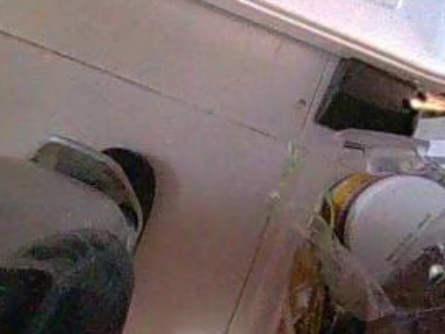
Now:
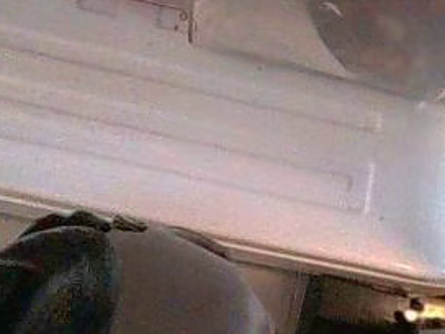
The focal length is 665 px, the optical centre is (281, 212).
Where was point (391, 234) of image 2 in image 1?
[414, 32]
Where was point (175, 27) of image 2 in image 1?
out of view
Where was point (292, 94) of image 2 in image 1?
out of view
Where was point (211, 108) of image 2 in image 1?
out of view
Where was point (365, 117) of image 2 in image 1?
out of view
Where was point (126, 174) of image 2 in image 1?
out of view
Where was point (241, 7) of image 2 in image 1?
out of view
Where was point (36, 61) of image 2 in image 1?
out of view
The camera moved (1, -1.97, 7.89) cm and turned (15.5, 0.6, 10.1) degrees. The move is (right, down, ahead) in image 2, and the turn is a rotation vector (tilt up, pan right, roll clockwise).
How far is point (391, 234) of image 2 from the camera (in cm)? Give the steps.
Match in image 1: (414, 32)
Lens distortion: small
With the camera's turn undone = (414, 32) rotated by (-15.5, -0.6, -10.1) degrees = (385, 196)
Parallax in y = 196 − 234 = -38 px
Pixels from centre = 196 − 212 = -16 px
Depth = (focal length × move down − pixels from centre × move ahead) ÷ parallax = (665 × (-1.97) − (-16) × 7.89) ÷ (-38) = (-1310.05 − (-126.24)) ÷ (-38) = -1183.81 ÷ (-38) = 31.2 cm
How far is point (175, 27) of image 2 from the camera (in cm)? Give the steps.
Match in image 1: out of view, so can't triangulate
Estimated depth ≈ 29.9 cm
